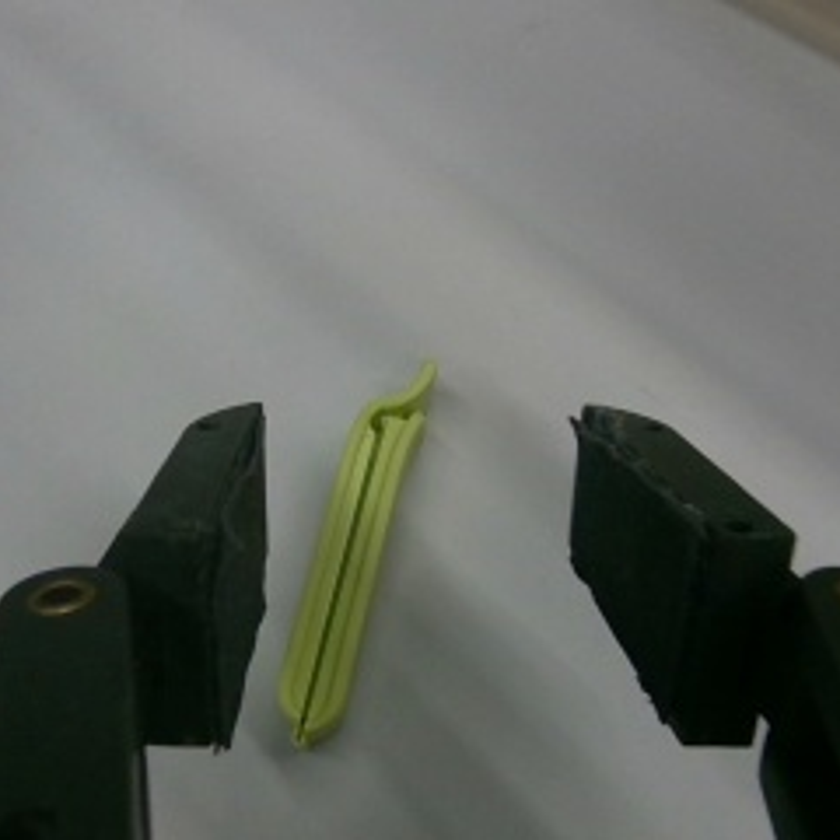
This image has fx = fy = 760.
Query: How wide should I open the fingers to get around the slim yellow-green plastic clip? Report lengths in m. Roughly is fine.
Result: Around 0.01 metres.
Query: Depth estimate for the slim yellow-green plastic clip, please. Report lengths in m. Roughly is fine.
Result: Around 0.12 metres.
Query: From end to end, how long is the slim yellow-green plastic clip? Report lengths in m. Roughly is fine.
Result: Around 0.06 metres.
